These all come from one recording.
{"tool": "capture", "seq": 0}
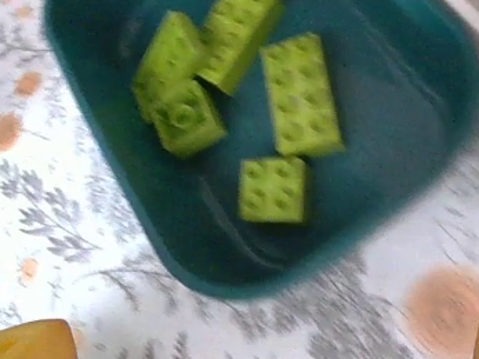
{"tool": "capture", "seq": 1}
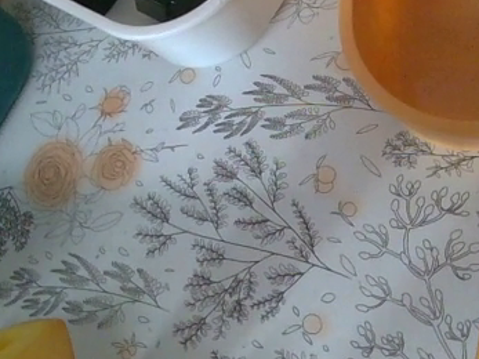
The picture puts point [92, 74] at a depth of 32.7 centimeters.
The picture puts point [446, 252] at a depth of 23.4 centimeters.
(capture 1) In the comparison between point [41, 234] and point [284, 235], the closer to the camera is point [284, 235].
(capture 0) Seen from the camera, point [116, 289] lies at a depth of 32.4 centimeters.
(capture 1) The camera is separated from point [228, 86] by 29.1 centimeters.
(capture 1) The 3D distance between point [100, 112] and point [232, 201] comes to 10.2 centimeters.
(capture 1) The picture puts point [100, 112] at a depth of 31.8 centimeters.
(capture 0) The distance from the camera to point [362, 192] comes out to 27.6 centimeters.
